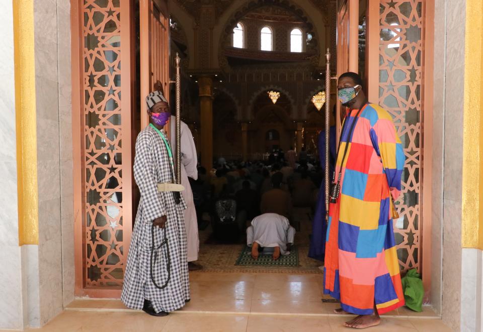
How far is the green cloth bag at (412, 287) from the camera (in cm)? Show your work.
Edges: (410, 268), (416, 312)
Physical size ≈ 30.3 cm
Apparent size = √((416 - 410)² + (312 - 268)²) = 44 px
Focal length ≈ 410 px
Distance = focal length · physical size / apparent size = 410 · 30.3 / 44 = 282.3 cm
